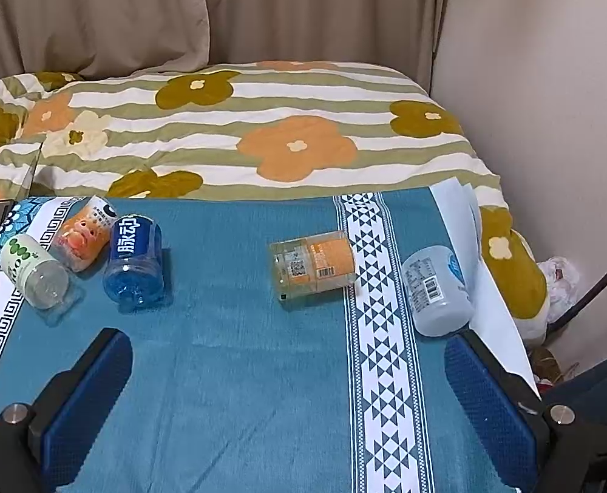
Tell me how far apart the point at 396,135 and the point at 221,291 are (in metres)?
0.718

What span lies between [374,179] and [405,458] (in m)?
0.629

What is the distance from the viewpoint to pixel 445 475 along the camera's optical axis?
0.859ft

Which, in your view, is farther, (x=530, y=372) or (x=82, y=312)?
(x=82, y=312)

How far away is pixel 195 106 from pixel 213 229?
71.7 centimetres

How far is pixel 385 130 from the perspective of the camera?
958mm

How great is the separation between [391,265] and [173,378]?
0.267 meters

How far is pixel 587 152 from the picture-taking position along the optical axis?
24.79 inches

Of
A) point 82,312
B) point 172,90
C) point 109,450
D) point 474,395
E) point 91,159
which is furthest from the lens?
point 172,90

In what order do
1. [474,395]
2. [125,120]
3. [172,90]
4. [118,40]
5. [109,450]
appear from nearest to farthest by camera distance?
1. [474,395]
2. [109,450]
3. [125,120]
4. [172,90]
5. [118,40]

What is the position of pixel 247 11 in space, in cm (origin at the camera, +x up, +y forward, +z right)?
(89.8, 121.7, -20.7)

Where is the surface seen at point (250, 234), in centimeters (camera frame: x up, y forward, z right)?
(1.4, 45.3, -6.5)

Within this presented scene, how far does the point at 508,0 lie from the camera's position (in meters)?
0.769

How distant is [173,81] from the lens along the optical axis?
1122 mm

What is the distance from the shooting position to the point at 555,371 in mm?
718

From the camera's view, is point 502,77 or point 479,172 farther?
point 502,77

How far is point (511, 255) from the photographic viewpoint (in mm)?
573

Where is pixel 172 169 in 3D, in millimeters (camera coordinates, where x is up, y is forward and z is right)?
(182, 842, -312)

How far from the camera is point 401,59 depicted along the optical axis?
1380 millimetres

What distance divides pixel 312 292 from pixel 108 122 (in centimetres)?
96.8

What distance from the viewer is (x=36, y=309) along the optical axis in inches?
14.16

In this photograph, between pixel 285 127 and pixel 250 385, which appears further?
pixel 285 127

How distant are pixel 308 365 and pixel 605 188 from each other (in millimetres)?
716
